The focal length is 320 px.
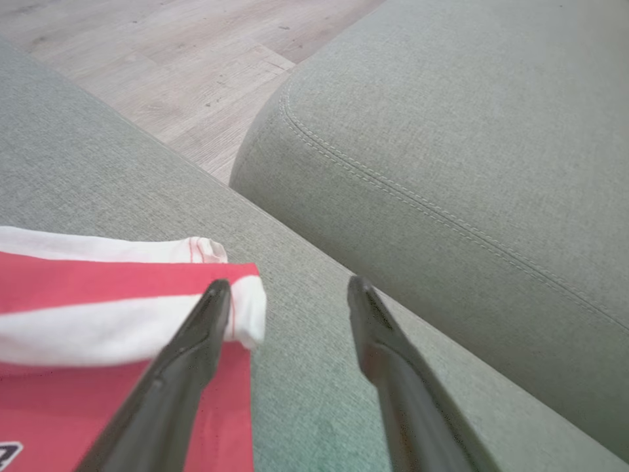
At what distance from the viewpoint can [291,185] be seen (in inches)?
12.60

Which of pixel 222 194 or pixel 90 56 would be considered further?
pixel 90 56

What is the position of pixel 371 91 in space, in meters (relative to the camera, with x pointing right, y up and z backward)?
(0.057, 0.144, -0.342)

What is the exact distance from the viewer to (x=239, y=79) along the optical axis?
3.005ft

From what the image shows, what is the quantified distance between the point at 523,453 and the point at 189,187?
235 mm

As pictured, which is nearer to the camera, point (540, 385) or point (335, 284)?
point (335, 284)

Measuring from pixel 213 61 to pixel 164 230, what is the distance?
94.0cm

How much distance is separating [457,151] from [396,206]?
7.9 centimetres

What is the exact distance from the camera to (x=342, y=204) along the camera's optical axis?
0.999ft

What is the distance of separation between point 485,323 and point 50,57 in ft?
3.686

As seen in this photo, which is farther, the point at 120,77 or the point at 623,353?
the point at 120,77

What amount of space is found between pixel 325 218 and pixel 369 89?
0.463 ft

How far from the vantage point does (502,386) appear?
0.186 meters

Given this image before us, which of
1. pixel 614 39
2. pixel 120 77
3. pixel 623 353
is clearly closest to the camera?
pixel 623 353

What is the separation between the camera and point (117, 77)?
2.667 ft

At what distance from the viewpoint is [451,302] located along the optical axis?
302mm

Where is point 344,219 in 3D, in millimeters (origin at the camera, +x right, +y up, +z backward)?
(27, 15, -308)

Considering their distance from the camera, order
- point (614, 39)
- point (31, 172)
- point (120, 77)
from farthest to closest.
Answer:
1. point (120, 77)
2. point (614, 39)
3. point (31, 172)

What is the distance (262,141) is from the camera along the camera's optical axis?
0.335 metres

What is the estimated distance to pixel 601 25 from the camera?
674mm

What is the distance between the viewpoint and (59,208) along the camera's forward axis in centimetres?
15.9

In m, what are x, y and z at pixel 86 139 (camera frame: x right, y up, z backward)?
(-0.148, 0.063, -0.200)

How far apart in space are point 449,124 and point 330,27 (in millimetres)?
1109
